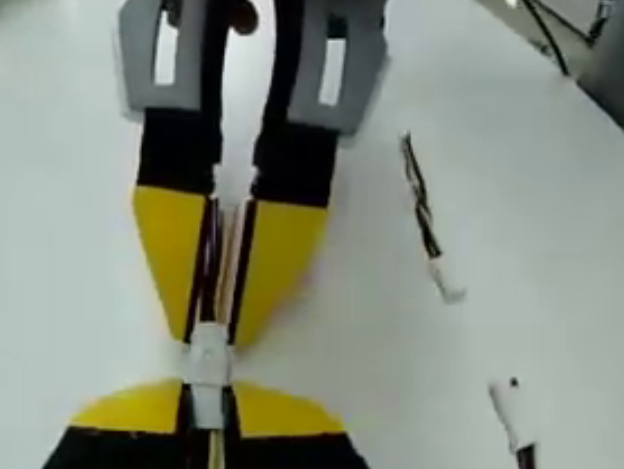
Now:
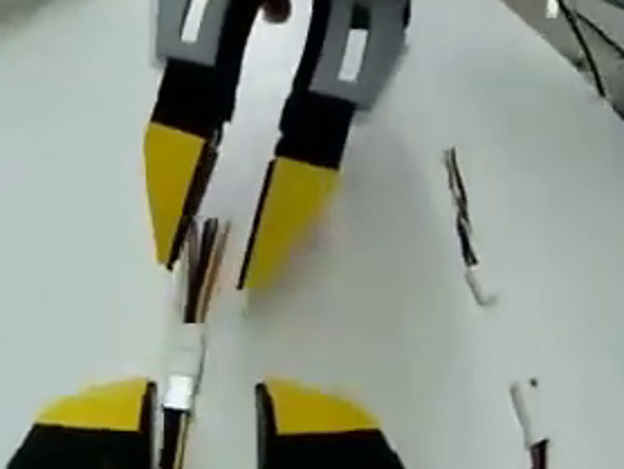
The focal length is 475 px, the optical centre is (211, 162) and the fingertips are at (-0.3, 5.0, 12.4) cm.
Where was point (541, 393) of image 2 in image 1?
[522, 393]
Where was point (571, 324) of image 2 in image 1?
[549, 316]
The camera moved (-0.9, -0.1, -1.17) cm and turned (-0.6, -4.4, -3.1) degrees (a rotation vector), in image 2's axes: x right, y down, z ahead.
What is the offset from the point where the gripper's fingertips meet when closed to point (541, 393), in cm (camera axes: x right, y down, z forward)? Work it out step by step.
In image 1: (522, 393)
Lens distortion: too large to triangulate
Depth ≈ 12.6 cm
Right of the camera ≈ 12.0 cm
Down from the camera ≈ 8.4 cm
From the fingertips = (right, down, depth) - fingertips = (12.0, 8.4, 12.6) - (-0.3, 5.0, 12.4) = (12.3, 3.4, 0.2) cm
Between the fingers? no
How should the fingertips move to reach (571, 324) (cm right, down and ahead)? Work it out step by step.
In image 1: (549, 316)
Lens distortion: too large to triangulate
Depth ≈ 14.3 cm
Right of the camera ≈ 14.7 cm
Down from the camera ≈ 6.6 cm
From the fingertips = (right, down, depth) - fingertips = (14.7, 6.6, 14.3) - (-0.3, 5.0, 12.4) = (15.0, 1.6, 1.9) cm
Between the fingers? no
